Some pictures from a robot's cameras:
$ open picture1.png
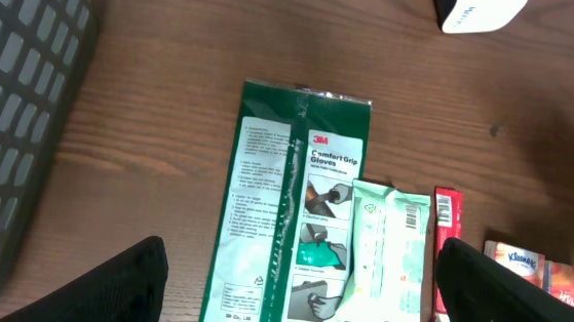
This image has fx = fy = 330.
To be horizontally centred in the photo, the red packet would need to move left.
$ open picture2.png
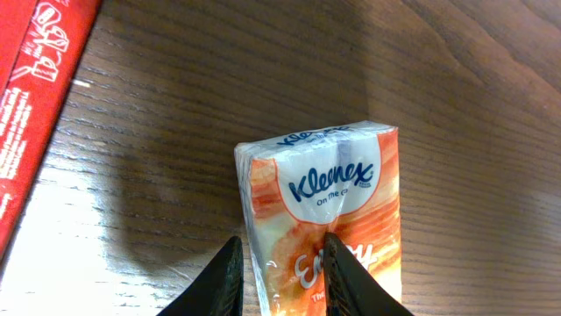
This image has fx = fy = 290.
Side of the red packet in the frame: left.
